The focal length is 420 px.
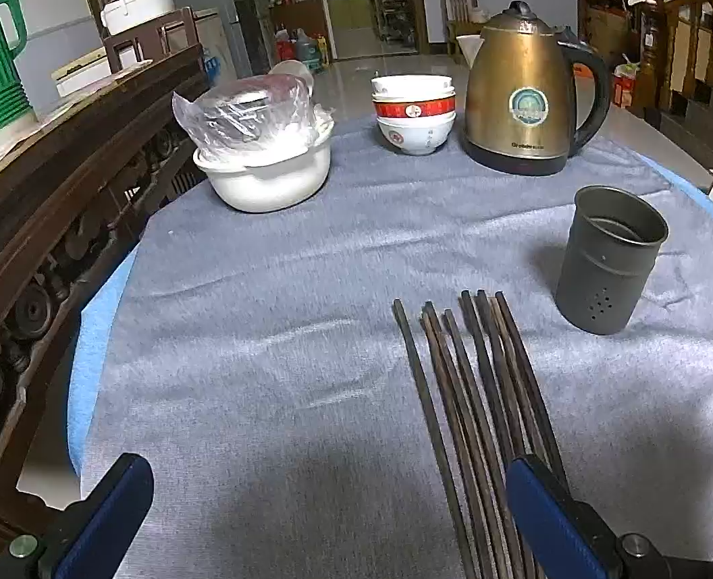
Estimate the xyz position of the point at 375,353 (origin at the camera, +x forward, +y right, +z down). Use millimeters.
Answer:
(325, 15, 51)

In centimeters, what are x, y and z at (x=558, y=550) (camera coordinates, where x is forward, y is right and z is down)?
(7.0, 4.6, 5.6)

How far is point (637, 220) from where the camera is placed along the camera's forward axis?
290mm

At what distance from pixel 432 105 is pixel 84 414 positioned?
0.544 meters

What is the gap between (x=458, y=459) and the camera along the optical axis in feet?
0.828

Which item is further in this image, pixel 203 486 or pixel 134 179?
pixel 134 179

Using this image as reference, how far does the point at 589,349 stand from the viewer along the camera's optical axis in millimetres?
300

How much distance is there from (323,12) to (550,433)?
4.726 meters

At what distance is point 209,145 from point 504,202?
0.356 metres

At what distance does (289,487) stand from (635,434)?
255 mm

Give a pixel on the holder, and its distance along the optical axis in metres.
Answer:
[609,260], 0.267 metres

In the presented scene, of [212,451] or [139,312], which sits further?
[139,312]

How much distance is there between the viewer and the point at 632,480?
0.218m

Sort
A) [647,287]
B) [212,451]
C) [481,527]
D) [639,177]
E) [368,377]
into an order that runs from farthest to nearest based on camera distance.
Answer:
[639,177] → [647,287] → [368,377] → [212,451] → [481,527]

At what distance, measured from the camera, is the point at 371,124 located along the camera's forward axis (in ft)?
2.337

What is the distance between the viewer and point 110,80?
602mm

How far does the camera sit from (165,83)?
0.641m

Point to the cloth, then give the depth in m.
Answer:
(275, 348), 0.339 m

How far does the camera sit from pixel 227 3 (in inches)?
86.17
